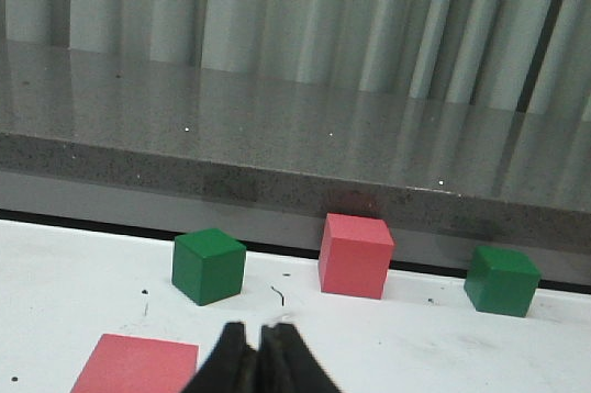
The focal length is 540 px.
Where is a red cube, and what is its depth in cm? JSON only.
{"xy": [358, 244], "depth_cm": 50.0}
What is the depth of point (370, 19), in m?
1.078
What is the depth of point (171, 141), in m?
0.594
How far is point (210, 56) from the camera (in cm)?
113.1
